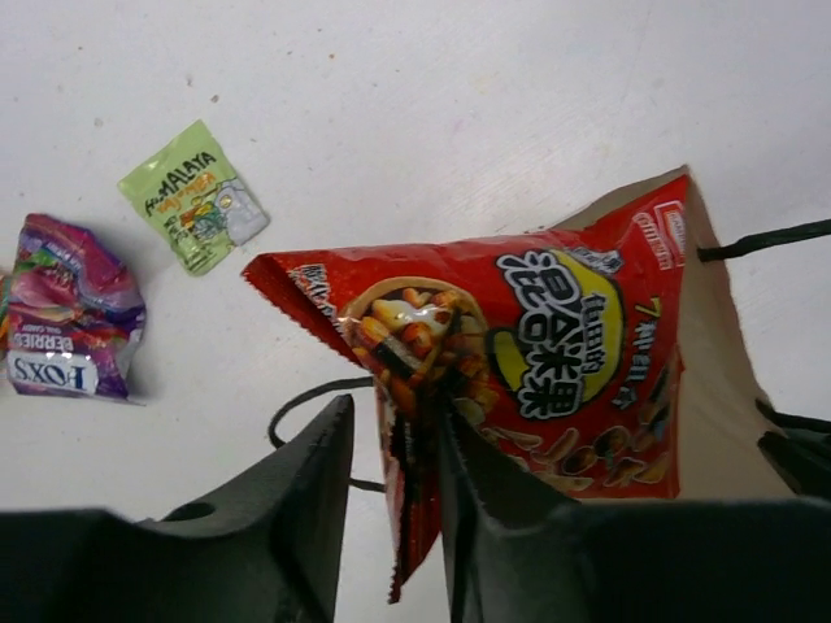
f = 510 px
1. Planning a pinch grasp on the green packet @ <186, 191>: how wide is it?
0.083 m
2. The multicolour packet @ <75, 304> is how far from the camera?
0.405 m
